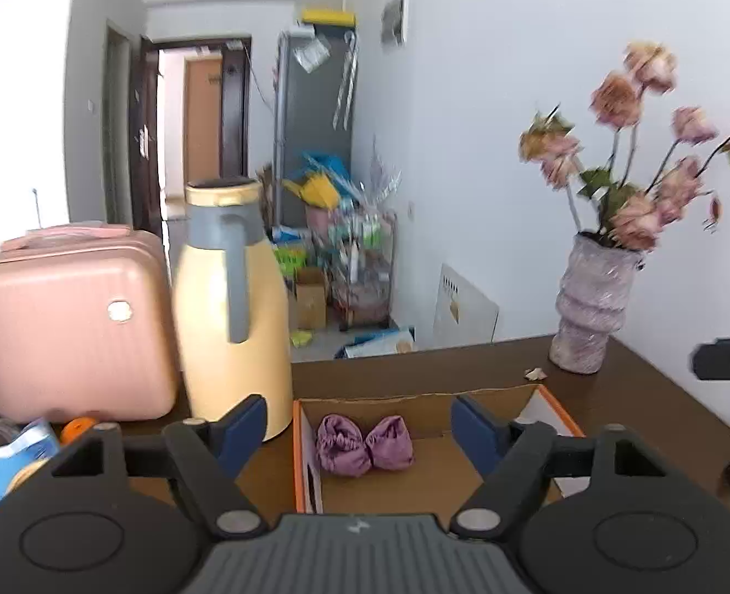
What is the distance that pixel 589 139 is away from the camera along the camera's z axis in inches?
33.29

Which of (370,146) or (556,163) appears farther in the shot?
(370,146)

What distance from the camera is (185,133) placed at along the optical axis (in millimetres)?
4184

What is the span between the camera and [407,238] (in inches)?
80.73

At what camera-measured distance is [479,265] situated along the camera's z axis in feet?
4.661

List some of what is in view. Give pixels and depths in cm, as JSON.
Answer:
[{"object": "open cardboard box", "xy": [433, 414], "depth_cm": 50.4}, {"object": "pink case", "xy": [67, 329], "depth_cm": 39.2}, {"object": "cream flask", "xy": [233, 311], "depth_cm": 37.8}]

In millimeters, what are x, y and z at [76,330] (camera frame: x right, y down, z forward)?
(-340, 39, 397)

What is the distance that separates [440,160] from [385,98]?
2.658ft

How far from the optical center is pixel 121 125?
3.132m

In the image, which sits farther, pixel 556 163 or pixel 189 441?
pixel 556 163

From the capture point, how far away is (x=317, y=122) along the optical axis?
2.833 meters

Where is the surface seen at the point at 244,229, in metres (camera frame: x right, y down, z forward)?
(-0.112, -0.063, 0.366)

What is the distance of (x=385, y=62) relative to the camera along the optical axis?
2.117 m

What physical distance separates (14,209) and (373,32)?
263.9cm

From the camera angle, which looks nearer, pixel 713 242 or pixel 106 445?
pixel 106 445

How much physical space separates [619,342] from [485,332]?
1.962 ft

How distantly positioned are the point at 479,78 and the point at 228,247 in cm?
129.0

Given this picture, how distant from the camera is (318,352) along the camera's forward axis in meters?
2.098
